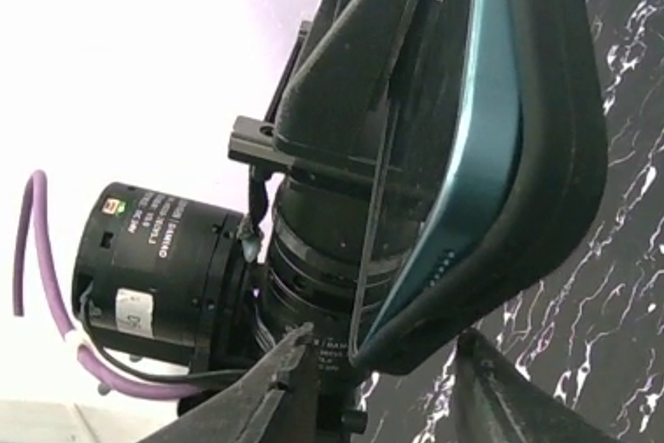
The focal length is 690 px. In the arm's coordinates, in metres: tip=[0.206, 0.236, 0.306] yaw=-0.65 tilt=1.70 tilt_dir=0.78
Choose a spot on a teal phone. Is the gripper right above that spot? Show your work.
Teal phone: at (465, 170)
Where the gripper would land: below the picture
Gap right in the picture ≈ 0.057 m
Gap up in the picture ≈ -0.034 m (as if seen from straight overhead; perspective puts the point's pixel above the landing spot)
Picture right, in the arm's axes = (cos(yaw), sin(yaw)) = (cos(-0.65), sin(-0.65)) = (0.796, -0.605)
Picture up, in the arm's axes = (-sin(yaw), cos(yaw)) = (0.605, 0.796)
Move = gap right × picture right + gap up × picture up = 0.057 × (0.796, -0.605) + (-0.034) × (0.605, 0.796) = (0.025, -0.062) m
Target = tip + move = (0.206, 0.236) + (0.025, -0.062) = (0.231, 0.174) m
Distance to move = √(0.025² + (-0.062)²) = 0.067 m
Lined up (within 0.02 m)? 0.067 ≥ 0.02, so no
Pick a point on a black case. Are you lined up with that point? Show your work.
Black case: at (572, 119)
Where the gripper would land: below the picture
Gap right in the picture ≈ 0.068 m
Gap up in the picture ≈ -0.030 m (as if seen from straight overhead; perspective puts the point's pixel above the landing spot)
Picture right, in the arm's axes = (cos(yaw), sin(yaw)) = (cos(-0.65), sin(-0.65)) = (0.796, -0.605)
Picture up, in the arm's axes = (-sin(yaw), cos(yaw)) = (0.605, 0.796)
Move = gap right × picture right + gap up × picture up = 0.068 × (0.796, -0.605) + (-0.030) × (0.605, 0.796) = (0.036, -0.065) m
Target = tip + move = (0.206, 0.236) + (0.036, -0.065) = (0.242, 0.171) m
Distance to move = √(0.036² + (-0.065)²) = 0.074 m
Lined up (within 0.02 m)? 0.074 ≥ 0.02, so no
